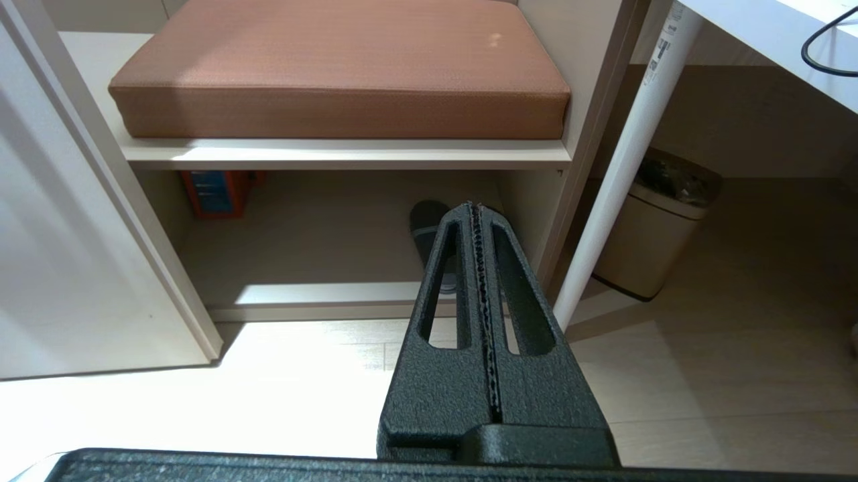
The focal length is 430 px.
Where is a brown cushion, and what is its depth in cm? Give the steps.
Pixel: (257, 67)
Endpoints: (122, 68), (556, 69)
Span in pixels = sqrt((556 - 122)^2 + (69 - 68)^2) = 434 px
Actual span: about 68.3 cm
Distance from the camera = focal length * actual span / span in pixels = 430 * 68.3 / 434 = 67.7 cm
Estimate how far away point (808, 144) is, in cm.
140.2
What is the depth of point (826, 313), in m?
1.059
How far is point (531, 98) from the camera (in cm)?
67.9
